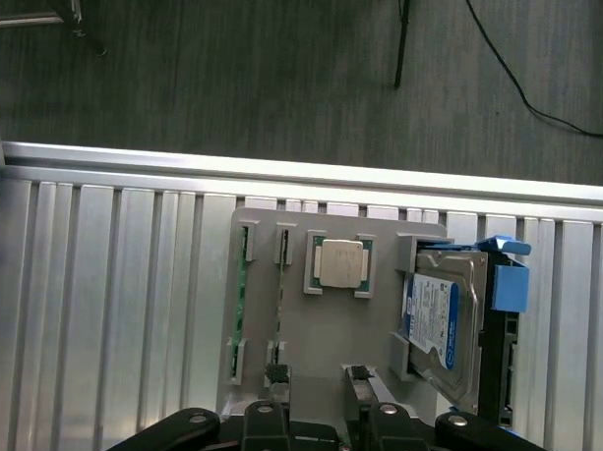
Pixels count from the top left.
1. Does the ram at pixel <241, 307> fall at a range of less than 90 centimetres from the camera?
yes
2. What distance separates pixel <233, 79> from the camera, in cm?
123.5 centimetres from the camera.
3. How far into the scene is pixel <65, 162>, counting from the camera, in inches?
I'd say 14.7 inches.
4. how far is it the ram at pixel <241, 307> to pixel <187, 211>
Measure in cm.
It's about 10.6 centimetres.
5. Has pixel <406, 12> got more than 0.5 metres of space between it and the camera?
yes
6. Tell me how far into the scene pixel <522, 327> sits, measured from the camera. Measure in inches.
About 15.0 inches from the camera.
